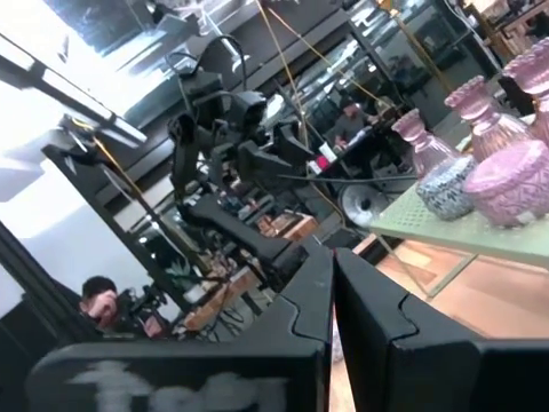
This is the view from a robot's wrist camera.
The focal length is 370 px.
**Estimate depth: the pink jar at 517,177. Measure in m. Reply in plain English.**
Looks like 0.23 m.

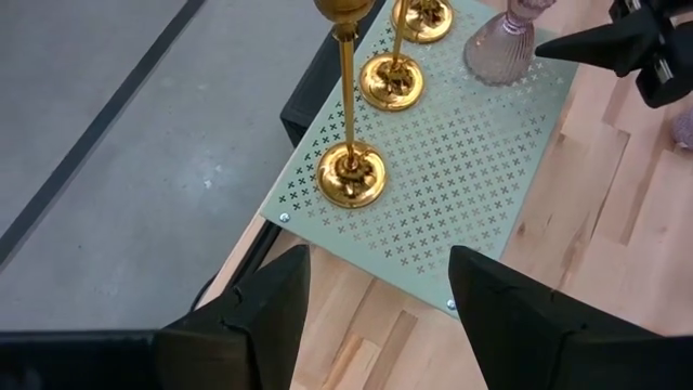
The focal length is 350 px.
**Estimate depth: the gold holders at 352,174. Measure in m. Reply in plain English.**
Looks like 0.33 m.

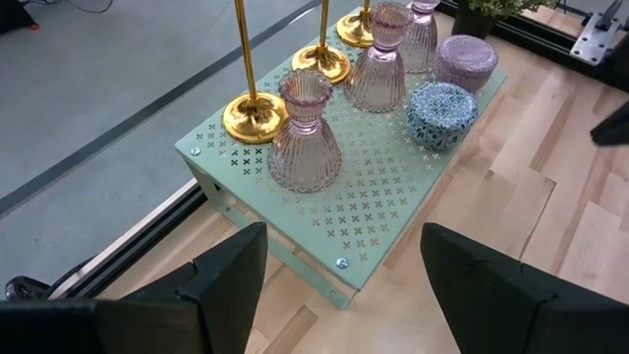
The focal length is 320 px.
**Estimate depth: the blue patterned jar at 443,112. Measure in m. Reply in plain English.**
Looks like 0.29 m.

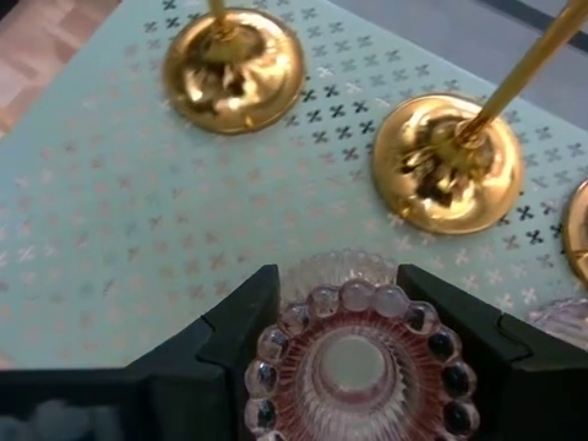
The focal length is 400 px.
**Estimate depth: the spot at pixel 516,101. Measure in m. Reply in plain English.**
Looks like 0.18 m.

